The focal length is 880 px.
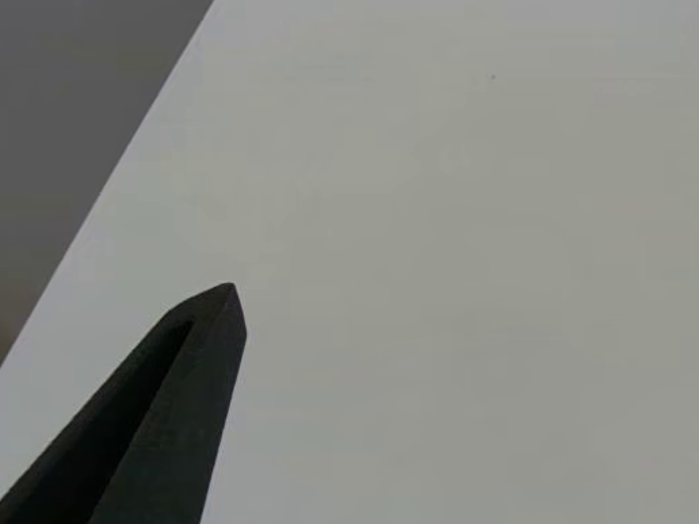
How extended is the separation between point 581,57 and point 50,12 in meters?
0.503

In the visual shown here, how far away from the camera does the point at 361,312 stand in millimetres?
404

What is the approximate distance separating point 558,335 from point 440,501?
0.097 m

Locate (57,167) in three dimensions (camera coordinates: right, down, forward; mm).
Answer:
(-285, -92, 965)

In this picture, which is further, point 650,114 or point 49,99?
point 49,99

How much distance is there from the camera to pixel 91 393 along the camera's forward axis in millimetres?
392

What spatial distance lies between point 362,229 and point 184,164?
124 mm

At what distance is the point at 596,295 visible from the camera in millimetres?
386

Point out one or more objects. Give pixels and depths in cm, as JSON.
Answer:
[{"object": "bare white bench", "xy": [507, 321], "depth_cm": 38.4}]

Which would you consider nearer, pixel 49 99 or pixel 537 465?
pixel 537 465

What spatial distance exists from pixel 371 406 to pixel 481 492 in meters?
0.063

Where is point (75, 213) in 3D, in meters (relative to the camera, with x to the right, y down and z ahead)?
(-0.282, -0.048, 1.009)

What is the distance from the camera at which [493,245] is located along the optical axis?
0.424m

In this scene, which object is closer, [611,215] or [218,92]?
[611,215]

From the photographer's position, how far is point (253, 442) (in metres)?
0.358

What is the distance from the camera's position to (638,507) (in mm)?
300

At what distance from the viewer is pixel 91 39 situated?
85.5 cm

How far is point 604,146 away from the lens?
47.3 centimetres
